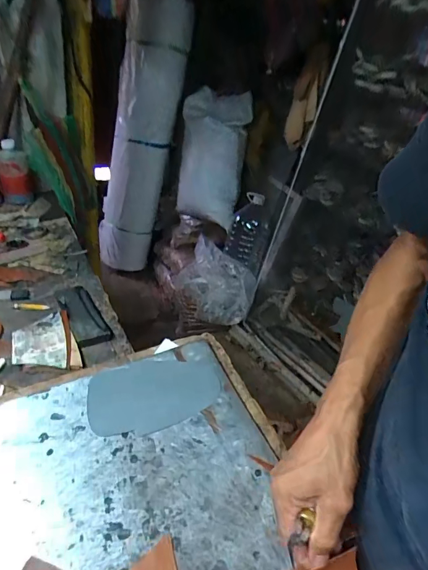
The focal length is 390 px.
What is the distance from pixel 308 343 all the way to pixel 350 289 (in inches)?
12.04

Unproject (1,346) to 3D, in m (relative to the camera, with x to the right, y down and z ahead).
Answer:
(-0.316, 0.092, 0.580)

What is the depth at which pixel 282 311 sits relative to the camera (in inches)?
73.64

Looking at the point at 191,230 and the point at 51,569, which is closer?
the point at 51,569

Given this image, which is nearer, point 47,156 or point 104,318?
point 104,318

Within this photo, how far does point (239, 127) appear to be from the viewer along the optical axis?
73.81 inches

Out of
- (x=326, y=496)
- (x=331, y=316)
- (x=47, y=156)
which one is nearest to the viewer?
(x=326, y=496)

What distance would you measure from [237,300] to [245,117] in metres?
0.883

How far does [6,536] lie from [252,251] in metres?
1.558

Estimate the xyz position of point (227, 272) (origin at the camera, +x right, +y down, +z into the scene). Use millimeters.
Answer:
(62, -59, 1814)

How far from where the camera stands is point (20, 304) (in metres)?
0.663

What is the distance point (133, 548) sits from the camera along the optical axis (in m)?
0.366

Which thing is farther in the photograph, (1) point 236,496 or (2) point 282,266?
(2) point 282,266

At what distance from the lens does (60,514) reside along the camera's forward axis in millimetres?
385

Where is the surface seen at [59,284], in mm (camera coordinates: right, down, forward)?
(-287, -1, 724)

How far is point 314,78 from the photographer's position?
1.518 m

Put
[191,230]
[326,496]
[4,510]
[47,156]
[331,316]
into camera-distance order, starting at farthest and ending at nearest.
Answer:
[191,230]
[331,316]
[47,156]
[4,510]
[326,496]

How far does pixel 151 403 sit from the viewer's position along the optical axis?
1.594ft

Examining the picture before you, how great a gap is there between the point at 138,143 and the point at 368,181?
1.106 m

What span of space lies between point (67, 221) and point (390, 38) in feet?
3.942

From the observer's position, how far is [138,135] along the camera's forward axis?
6.285 feet

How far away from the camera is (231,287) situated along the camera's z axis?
5.824 ft

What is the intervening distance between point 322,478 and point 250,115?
6.186ft
